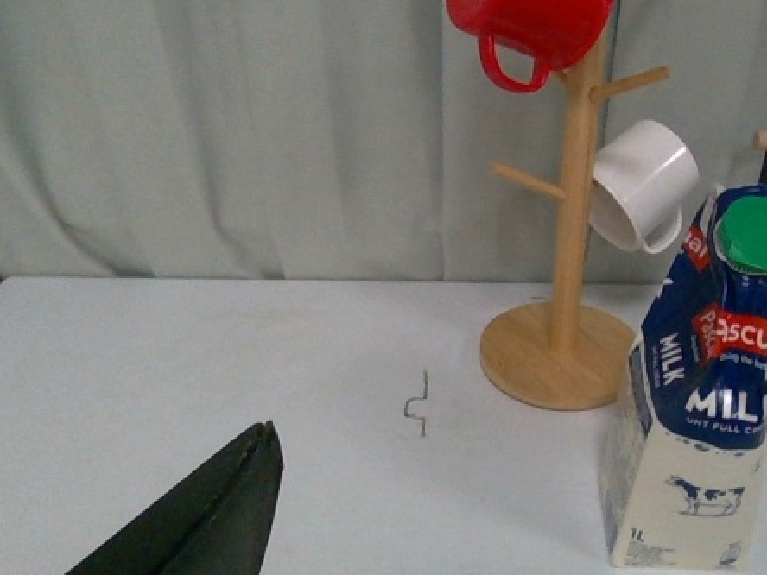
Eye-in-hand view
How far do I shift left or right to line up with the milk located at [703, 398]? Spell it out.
right eight centimetres
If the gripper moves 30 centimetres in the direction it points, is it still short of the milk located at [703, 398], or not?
no
